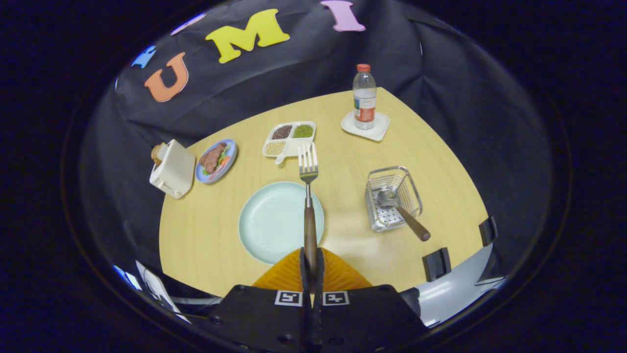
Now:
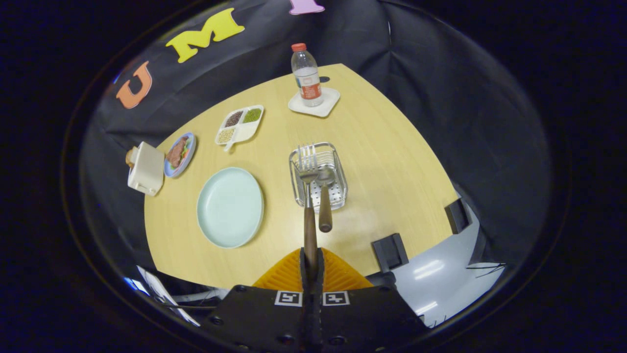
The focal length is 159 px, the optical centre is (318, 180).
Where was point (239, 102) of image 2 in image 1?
[285, 115]
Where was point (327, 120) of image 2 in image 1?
[381, 144]
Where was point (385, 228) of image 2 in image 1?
[434, 244]
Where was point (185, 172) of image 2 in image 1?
[222, 179]
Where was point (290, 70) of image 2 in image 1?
[332, 90]
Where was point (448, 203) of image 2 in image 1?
[481, 221]
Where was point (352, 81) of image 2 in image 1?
[395, 106]
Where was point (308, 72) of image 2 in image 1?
[369, 94]
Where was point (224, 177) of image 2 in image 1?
[275, 190]
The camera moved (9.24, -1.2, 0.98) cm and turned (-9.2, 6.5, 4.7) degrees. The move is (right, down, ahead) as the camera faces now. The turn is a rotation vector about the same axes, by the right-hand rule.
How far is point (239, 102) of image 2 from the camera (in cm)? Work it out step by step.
Match in image 1: (285, 115)
Lens distortion: too large to triangulate
Estimated depth ≈ 50.6 cm
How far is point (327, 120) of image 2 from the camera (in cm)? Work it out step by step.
Match in image 1: (381, 144)
Lens distortion: too large to triangulate
Estimated depth ≈ 38.8 cm
